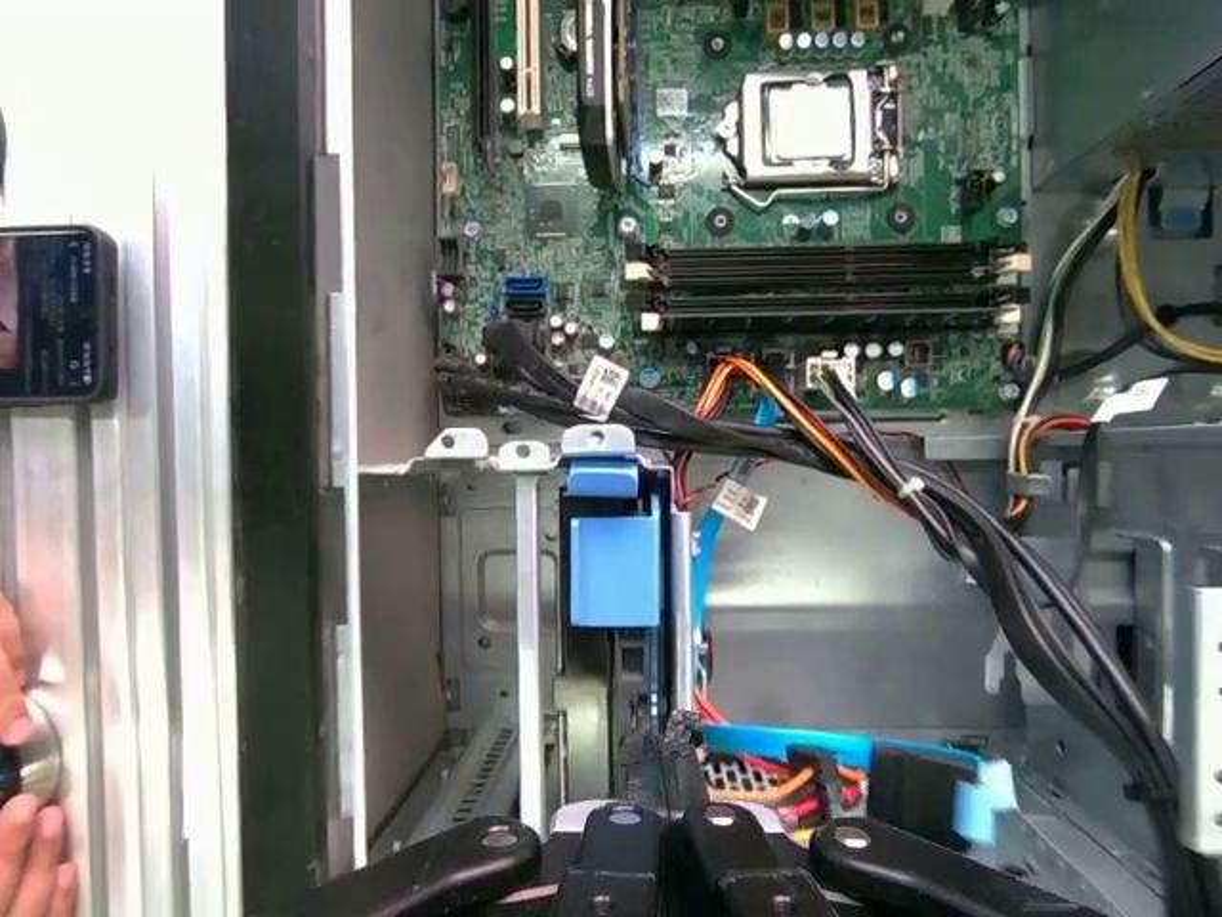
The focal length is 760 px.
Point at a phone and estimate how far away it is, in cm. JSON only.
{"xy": [58, 268], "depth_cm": 33.6}
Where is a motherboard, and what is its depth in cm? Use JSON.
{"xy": [778, 182], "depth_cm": 31.2}
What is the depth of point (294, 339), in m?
0.17
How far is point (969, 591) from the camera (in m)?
0.33
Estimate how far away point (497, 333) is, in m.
0.28
